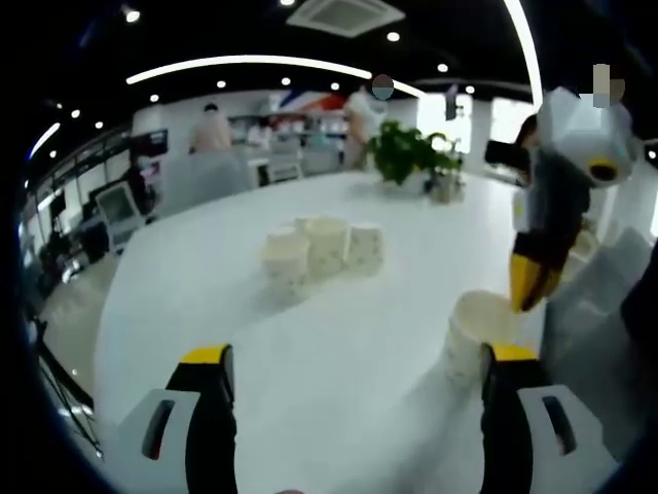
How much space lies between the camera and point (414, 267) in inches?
15.76

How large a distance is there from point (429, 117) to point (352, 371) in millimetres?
6026

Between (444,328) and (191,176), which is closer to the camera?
(444,328)

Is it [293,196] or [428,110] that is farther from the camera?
[428,110]

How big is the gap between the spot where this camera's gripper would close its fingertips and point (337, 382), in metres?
0.120

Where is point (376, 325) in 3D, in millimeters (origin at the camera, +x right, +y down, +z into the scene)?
(33, 96, 279)

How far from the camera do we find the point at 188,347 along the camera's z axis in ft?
0.720

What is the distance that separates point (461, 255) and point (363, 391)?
0.360 meters

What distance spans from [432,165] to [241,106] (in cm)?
495.8

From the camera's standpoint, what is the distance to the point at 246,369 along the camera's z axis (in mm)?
208

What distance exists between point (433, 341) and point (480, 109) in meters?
5.690

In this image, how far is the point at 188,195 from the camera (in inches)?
32.44

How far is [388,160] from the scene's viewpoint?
0.770 metres

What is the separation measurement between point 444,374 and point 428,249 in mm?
301

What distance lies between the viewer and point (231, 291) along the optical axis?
1.086ft

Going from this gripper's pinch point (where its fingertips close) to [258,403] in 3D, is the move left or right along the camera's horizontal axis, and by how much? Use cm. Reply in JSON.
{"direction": "left", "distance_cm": 9.4}

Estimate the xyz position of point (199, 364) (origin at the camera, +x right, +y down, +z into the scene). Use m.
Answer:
(-0.067, 0.049, 0.070)

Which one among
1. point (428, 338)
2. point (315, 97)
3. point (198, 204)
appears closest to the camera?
point (428, 338)

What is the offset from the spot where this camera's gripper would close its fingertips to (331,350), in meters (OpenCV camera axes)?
(-0.022, 0.065, 0.119)

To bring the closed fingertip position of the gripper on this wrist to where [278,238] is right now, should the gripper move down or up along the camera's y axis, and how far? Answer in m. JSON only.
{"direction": "up", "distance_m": 0.073}

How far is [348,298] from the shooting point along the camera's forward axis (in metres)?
0.326

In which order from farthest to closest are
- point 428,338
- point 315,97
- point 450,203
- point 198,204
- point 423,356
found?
point 315,97
point 198,204
point 450,203
point 428,338
point 423,356

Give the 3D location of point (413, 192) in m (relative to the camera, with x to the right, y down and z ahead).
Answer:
(0.255, -0.249, 0.859)

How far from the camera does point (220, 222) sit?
62.1 centimetres

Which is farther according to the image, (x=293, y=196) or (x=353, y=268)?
(x=293, y=196)

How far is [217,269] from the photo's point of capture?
0.389m

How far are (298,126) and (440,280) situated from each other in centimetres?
544.7
